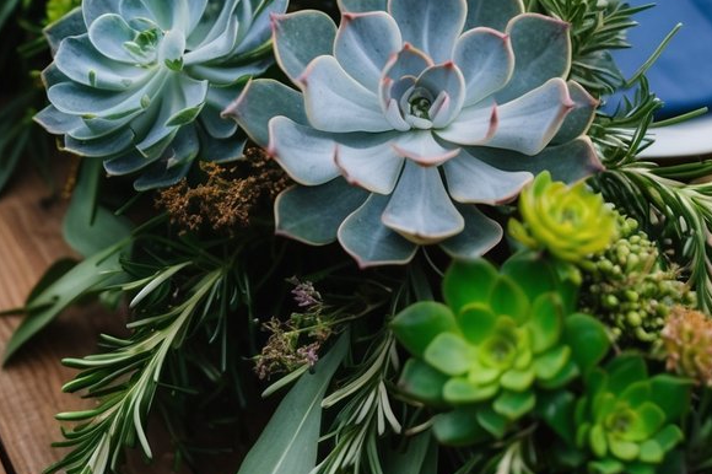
Q1. Say the depth of the echeveria rosette near (x=416, y=109). In mm, please. A rough figure will do.
A1. 1104mm

